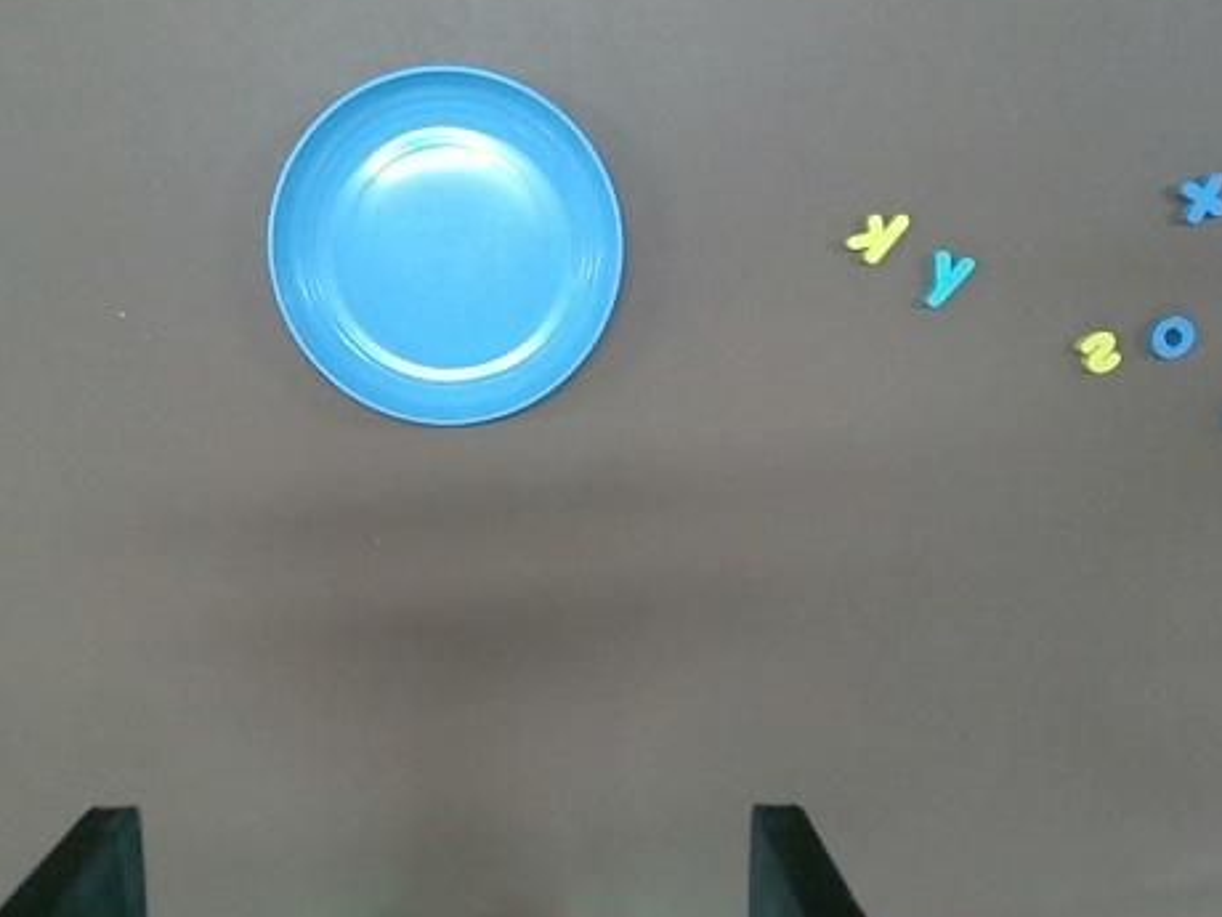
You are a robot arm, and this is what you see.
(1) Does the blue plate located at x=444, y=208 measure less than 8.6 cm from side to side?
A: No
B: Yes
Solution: A
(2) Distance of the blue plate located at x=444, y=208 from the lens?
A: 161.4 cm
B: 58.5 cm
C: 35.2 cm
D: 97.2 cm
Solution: B
